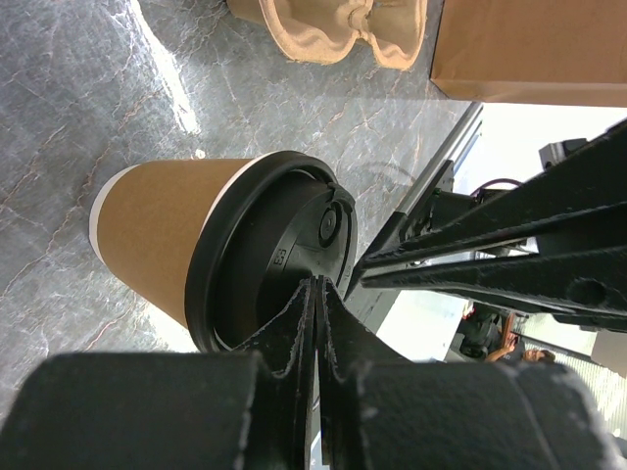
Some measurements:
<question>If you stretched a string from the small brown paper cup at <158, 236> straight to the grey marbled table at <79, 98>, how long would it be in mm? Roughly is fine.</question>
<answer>81 mm</answer>
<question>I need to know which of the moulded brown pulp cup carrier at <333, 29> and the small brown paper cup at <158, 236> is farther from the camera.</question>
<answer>the moulded brown pulp cup carrier</answer>
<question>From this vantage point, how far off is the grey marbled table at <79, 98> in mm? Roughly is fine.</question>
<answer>162 mm</answer>
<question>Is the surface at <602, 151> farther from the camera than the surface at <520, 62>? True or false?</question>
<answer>false</answer>
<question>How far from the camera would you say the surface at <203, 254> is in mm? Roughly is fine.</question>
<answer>114 mm</answer>
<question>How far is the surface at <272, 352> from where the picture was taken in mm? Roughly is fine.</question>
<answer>79 mm</answer>
